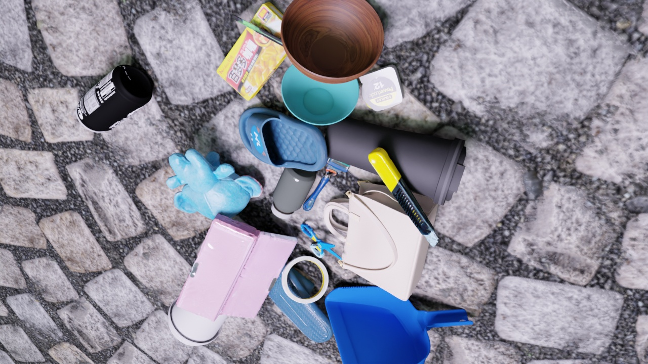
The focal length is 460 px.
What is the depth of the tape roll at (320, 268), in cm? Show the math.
Edges: (305, 255), (305, 303)
Actual size across the line of sight ≈ 9.7 cm
Apparent size = 303 - 255 = 48 px
Distance from the camera = focal length · actual size / apparent size = 460 · 9.7 / 48 = 93.0 cm
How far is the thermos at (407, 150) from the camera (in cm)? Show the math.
Edges: (326, 143), (464, 170)
Actual size across the line of sight ≈ 22.3 cm
Apparent size = √((464 - 326)² + (170 - 143)²) = 141 px
Distance from the camera = focal length · actual size / apparent size = 460 · 22.3 / 141 = 72.8 cm
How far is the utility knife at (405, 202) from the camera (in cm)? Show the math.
Edges: (373, 150), (436, 244)
Actual size across the line of sight ≈ 17.2 cm
Apparent size = √((436 - 373)² + (244 - 150)²) = 113 px
Distance from the camera = focal length · actual size / apparent size = 460 · 17.2 / 113 = 70.0 cm
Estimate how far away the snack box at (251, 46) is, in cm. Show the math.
Edges: (282, 14), (227, 83)
Actual size across the line of sight ≈ 14.5 cm
Apparent size = √((282 - 227)² + (83 - 14)²) = 88 px
Distance from the camera = focal length · actual size / apparent size = 460 · 14.5 / 88 = 75.8 cm
